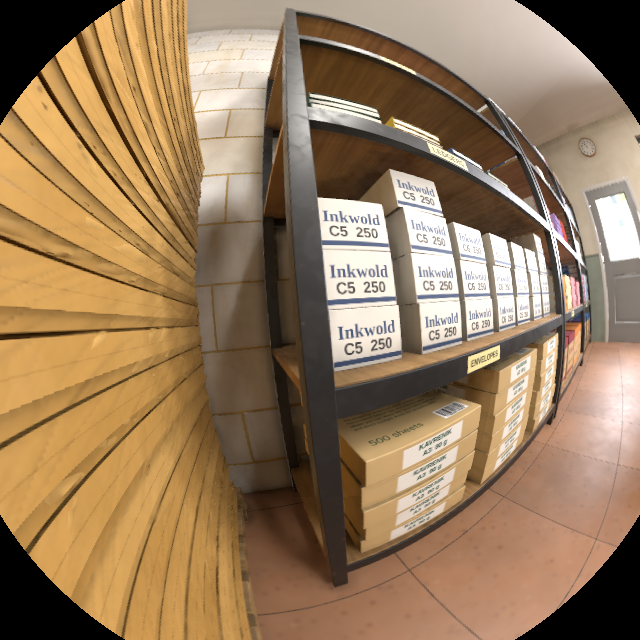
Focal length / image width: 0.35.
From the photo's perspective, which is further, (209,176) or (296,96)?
(209,176)

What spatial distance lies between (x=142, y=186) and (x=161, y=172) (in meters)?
0.07

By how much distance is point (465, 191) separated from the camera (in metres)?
0.49

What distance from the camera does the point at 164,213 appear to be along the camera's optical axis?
276 mm

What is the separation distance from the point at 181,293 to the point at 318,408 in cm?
33.4

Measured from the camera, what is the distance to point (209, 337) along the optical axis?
62.8 centimetres

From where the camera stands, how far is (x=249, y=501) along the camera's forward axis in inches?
23.43

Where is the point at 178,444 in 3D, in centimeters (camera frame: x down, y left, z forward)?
(18.5, 21.1, 25.4)

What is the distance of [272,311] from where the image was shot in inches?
25.67

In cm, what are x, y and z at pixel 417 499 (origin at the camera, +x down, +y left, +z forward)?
(35.6, -19.3, 31.8)

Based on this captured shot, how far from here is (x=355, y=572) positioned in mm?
297

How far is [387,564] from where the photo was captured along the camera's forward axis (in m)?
0.31

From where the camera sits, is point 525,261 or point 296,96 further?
point 525,261

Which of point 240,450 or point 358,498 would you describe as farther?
point 240,450

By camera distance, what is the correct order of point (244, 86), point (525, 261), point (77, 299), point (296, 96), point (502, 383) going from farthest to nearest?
1. point (244, 86)
2. point (525, 261)
3. point (502, 383)
4. point (296, 96)
5. point (77, 299)

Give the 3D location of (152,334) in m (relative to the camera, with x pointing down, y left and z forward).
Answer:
(0.019, 0.214, 0.233)

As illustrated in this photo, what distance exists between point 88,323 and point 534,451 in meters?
1.27

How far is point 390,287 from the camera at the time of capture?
1.156ft

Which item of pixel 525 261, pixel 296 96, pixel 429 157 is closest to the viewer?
pixel 296 96

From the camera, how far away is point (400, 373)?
0.29 metres

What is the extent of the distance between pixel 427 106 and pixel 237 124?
29.79 inches

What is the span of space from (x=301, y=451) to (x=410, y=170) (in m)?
0.92

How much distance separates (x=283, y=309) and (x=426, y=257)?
45.7cm
